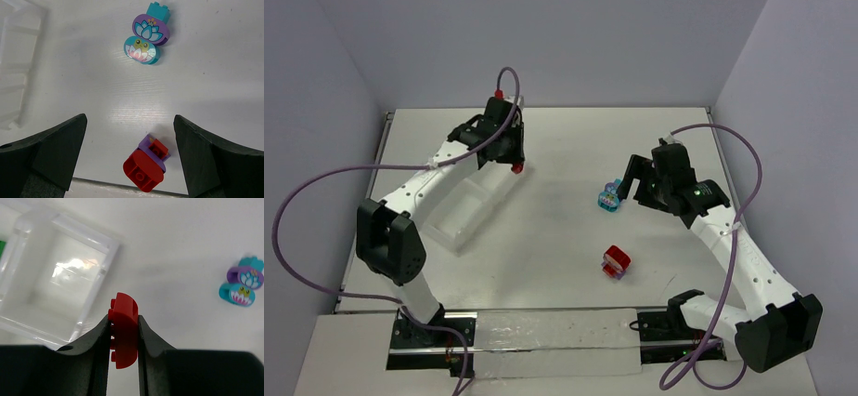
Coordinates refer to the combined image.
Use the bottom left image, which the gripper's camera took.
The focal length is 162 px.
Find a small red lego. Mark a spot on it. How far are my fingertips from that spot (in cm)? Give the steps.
Where the fingertips would meet: at (125, 317), depth: about 14.9 cm
Small red lego: at (123, 330), depth: about 12.4 cm
Forward = object depth - fingertip depth = 12.4 - 14.9 = -2.5 cm
Right of the fingertips: about 0.0 cm
Down from the fingertips: about 0.7 cm
Straight-line distance = sqrt(forward^2 + right^2 + down^2) = sqrt((-2.5)^2 + 0.0^2 + 0.7^2) = 2.6 cm
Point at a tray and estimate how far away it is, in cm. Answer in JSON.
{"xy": [62, 289], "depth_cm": 29.9}
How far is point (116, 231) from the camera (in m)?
0.298
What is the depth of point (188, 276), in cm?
33.1
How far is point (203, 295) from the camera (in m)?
0.342
